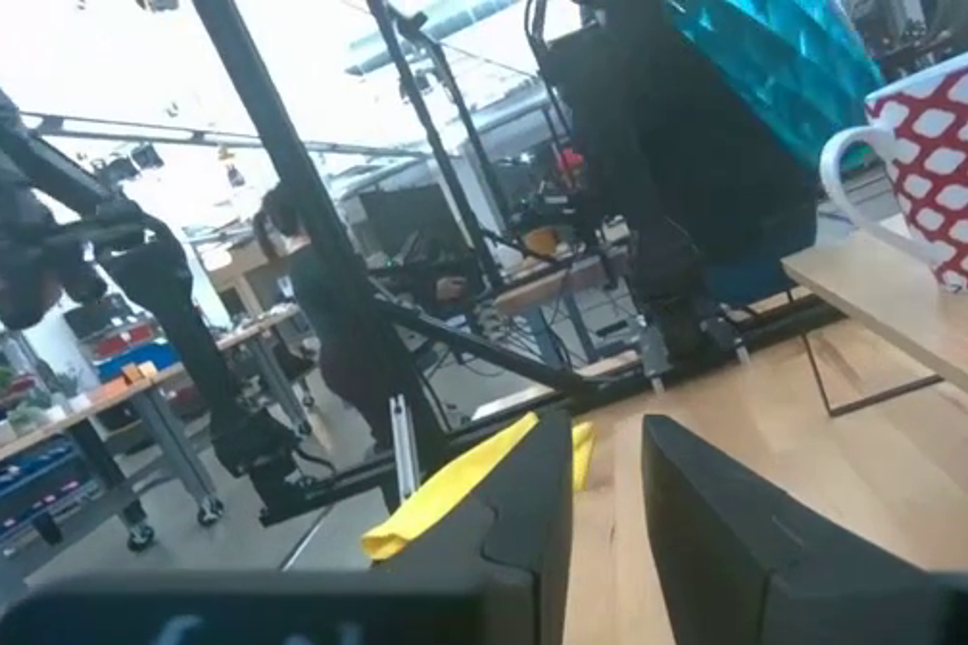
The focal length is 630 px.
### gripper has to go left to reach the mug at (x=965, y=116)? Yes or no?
No

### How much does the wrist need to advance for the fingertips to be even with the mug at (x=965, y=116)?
7.7 inches

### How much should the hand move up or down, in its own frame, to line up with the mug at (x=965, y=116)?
Up 2.1 inches

